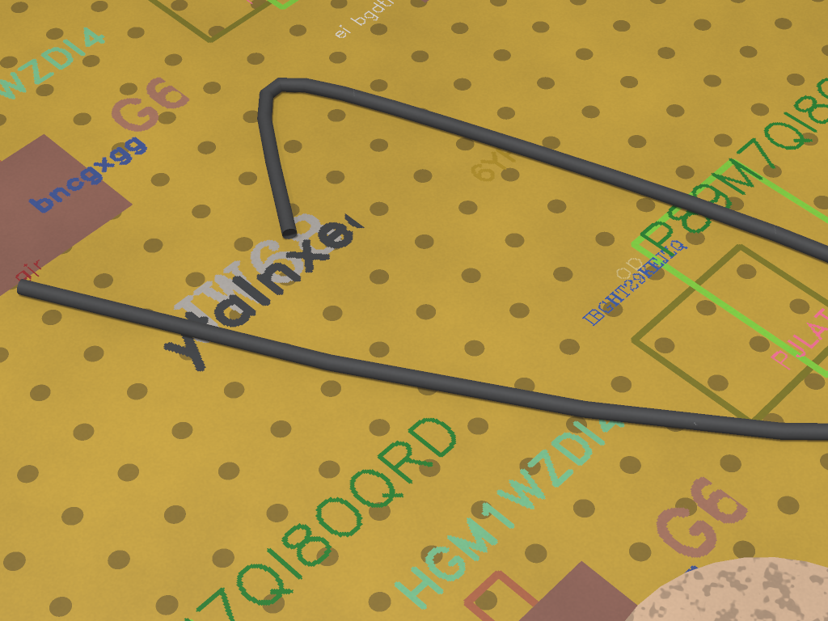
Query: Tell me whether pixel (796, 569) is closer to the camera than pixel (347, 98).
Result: yes
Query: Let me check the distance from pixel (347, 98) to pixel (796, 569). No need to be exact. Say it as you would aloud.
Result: one hundred ninety-nine millimetres
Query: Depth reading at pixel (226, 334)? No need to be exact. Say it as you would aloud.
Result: four hundred fifty-eight millimetres
